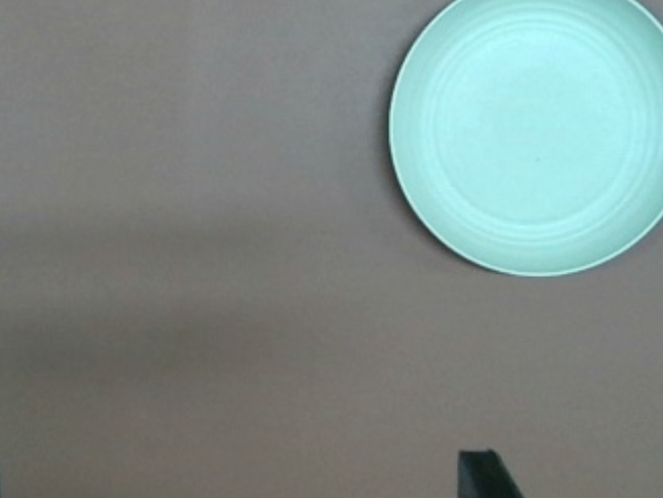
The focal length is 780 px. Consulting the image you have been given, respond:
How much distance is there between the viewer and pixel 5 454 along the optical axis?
2.102 ft

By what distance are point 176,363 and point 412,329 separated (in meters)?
0.190

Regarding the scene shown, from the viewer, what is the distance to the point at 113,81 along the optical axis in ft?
1.951

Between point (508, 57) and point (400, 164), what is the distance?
11.7 cm

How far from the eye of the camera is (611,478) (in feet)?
2.131

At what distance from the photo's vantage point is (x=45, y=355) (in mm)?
628

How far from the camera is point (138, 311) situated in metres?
0.623

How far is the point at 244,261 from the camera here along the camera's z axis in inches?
24.34

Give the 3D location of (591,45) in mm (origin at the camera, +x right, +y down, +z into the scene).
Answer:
(197, -155, 592)

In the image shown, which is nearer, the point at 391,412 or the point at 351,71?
the point at 351,71

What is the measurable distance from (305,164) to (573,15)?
0.232 meters

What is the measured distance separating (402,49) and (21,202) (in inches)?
12.78

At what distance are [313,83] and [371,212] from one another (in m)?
0.110

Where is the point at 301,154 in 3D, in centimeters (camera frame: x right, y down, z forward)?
(-2.4, -7.4, 60.6)

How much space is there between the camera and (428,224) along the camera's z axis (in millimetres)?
597

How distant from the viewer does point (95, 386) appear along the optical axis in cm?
63.3

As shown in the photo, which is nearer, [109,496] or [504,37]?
[504,37]

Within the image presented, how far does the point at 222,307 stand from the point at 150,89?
0.181 metres

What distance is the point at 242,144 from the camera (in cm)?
60.4

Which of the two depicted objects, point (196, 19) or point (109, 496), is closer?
point (196, 19)

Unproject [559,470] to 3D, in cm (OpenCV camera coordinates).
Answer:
(18.0, 17.5, 64.8)
